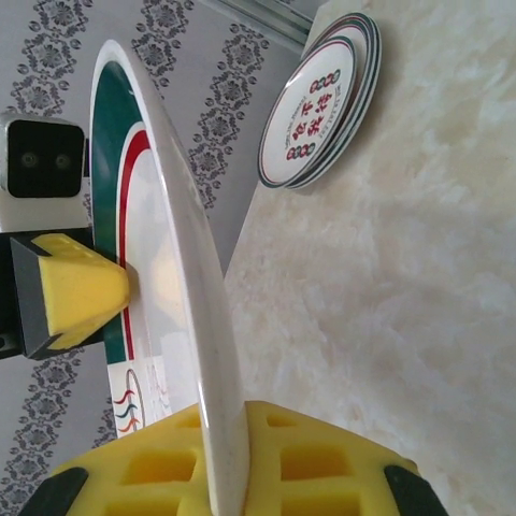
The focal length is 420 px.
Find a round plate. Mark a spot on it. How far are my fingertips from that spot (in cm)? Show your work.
Where the fingertips would meet: pixel (226, 422), depth ≈ 9.3 cm
Round plate: pixel (307, 110), depth ≈ 49.9 cm
Ahead = object depth − fingertip depth = 49.9 − 9.3 = 40.6 cm
Right of the fingertips ≈ 9.9 cm
Down from the fingertips ≈ -21.5 cm
Straight-line distance = √(ahead² + right² + down²) = √(40.6² + 9.9² + (-21.5)²) = 47.0 cm
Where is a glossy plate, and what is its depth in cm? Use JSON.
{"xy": [172, 360], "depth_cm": 16.1}
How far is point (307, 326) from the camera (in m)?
0.431
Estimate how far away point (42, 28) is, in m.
0.580
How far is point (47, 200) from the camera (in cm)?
23.7
